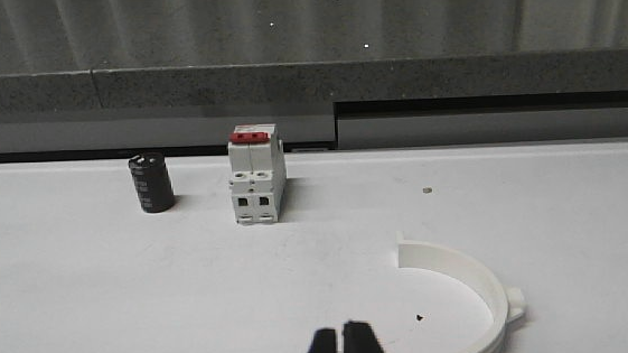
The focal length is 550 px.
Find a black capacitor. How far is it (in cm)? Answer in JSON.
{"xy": [148, 168], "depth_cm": 46.6}
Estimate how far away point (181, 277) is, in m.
0.410
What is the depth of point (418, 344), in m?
0.341
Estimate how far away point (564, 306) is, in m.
0.363
